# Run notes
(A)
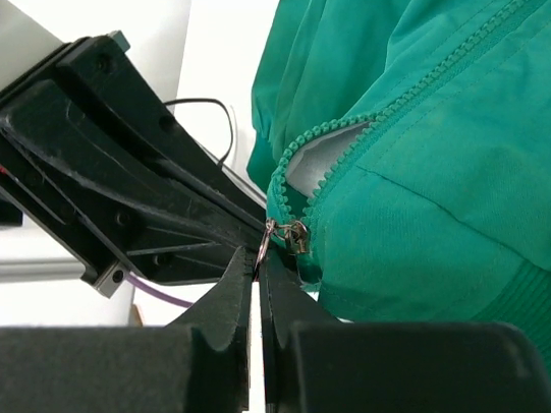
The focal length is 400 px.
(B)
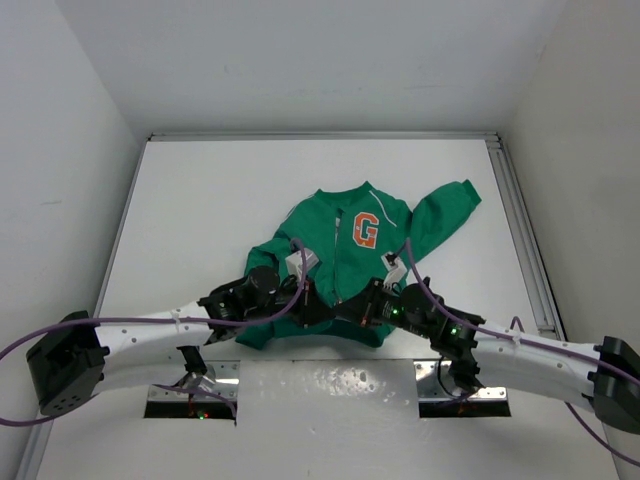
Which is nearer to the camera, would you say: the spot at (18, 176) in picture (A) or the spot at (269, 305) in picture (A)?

The spot at (269, 305) in picture (A) is closest.

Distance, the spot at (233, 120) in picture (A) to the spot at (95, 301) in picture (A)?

About 60.4 centimetres apart.

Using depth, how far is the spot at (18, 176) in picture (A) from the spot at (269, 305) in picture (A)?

Just about 11.3 centimetres.

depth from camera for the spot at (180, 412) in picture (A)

Maybe 3.2 centimetres.

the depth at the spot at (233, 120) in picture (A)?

I'd estimate 49.2 centimetres.

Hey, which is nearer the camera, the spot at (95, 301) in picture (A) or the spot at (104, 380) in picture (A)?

The spot at (104, 380) in picture (A) is the nearer one.

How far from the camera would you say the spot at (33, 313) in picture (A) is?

Roughly 82.3 centimetres from the viewpoint.

